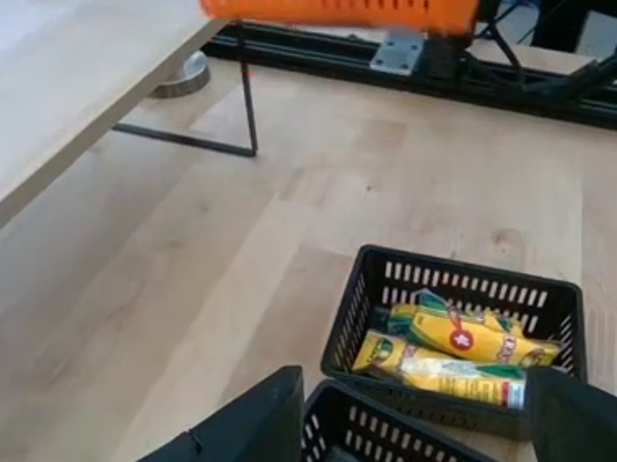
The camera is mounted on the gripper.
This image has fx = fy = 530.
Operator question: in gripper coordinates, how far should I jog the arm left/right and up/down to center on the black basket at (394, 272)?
right by 0.4 inches, down by 2.4 inches
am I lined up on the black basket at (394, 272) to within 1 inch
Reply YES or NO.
NO
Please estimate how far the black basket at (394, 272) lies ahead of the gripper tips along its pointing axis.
10.6 inches
